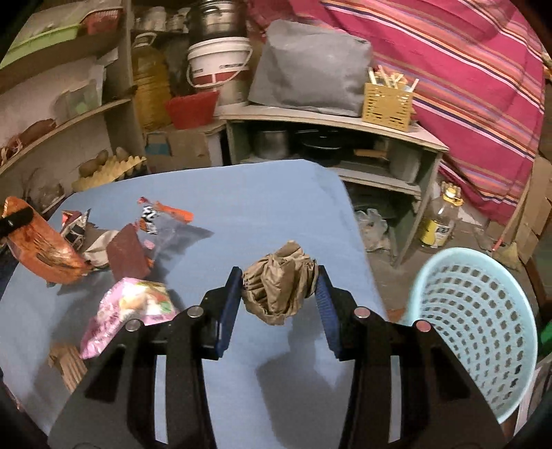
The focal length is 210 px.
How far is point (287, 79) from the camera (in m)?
0.64
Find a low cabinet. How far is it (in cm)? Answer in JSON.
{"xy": [331, 145], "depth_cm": 70.6}
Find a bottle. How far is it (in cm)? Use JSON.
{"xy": [440, 221], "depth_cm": 77.1}
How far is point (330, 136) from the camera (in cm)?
72.2
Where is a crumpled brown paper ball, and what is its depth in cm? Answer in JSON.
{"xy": [279, 286], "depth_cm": 10.8}
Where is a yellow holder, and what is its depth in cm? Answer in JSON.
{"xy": [387, 102], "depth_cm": 50.4}
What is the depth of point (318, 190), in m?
0.35
